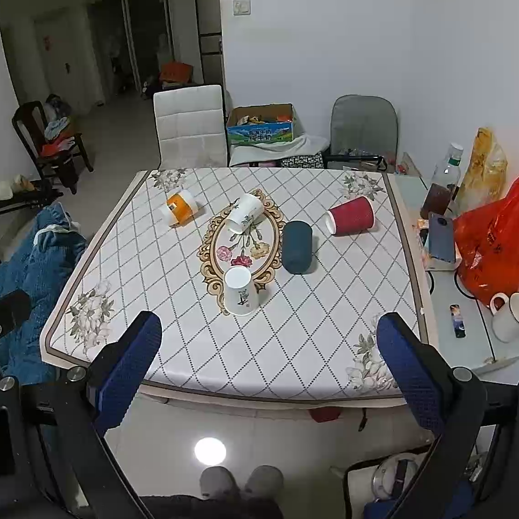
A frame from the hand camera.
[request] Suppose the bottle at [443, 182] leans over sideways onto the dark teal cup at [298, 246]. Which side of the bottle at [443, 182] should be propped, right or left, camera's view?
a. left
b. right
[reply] a
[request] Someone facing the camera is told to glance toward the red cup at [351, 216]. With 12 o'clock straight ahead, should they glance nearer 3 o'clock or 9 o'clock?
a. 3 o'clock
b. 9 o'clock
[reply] b
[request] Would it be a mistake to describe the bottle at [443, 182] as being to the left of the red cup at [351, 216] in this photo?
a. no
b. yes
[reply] b
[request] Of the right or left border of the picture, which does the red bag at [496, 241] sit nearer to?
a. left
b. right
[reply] b
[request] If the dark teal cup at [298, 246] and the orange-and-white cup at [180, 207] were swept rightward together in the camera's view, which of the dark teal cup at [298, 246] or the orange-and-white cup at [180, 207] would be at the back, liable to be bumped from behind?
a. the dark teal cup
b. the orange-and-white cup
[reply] b
